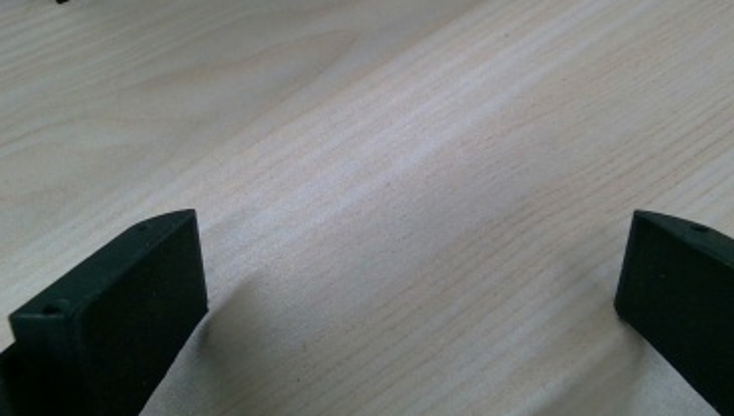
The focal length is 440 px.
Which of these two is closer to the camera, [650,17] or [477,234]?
[477,234]

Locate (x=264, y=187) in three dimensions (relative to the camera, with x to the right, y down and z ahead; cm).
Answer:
(-3.4, -0.7, 14.7)

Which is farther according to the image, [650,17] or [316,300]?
[650,17]

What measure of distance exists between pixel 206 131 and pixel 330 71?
53mm

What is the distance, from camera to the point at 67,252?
0.456ft

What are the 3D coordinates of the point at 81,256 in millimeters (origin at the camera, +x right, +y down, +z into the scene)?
(-90, 15, 138)

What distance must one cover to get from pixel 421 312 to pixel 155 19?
0.562ft

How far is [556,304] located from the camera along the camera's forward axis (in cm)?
12.3

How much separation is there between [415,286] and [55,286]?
0.09m

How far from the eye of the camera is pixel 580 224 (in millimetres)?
134

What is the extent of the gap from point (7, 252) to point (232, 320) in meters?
0.08

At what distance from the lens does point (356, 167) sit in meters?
0.15

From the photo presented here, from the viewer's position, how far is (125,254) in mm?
76

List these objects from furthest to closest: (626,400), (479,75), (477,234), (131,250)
(479,75)
(477,234)
(626,400)
(131,250)

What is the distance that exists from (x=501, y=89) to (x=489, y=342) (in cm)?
9.3

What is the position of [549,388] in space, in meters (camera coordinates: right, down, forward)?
(0.048, 0.047, 0.113)

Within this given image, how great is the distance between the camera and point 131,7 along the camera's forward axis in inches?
7.77

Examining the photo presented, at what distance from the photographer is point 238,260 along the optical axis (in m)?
0.14

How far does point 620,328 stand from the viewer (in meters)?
0.12

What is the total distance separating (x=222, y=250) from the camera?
0.448 ft

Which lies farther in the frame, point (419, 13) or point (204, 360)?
point (419, 13)

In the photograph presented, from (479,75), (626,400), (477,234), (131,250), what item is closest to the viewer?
(131,250)

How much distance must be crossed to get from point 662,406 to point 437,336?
0.06 m
